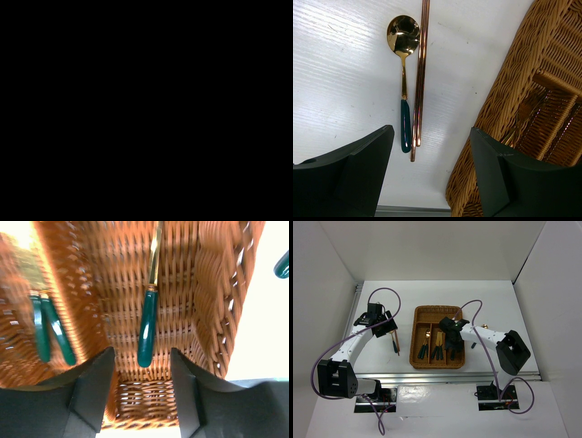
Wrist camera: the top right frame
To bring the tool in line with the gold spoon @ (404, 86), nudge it left.
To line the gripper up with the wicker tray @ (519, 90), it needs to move 10.6 cm to the right.
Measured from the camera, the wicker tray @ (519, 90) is 21.8 cm away.
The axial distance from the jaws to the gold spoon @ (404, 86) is 9.1 cm.
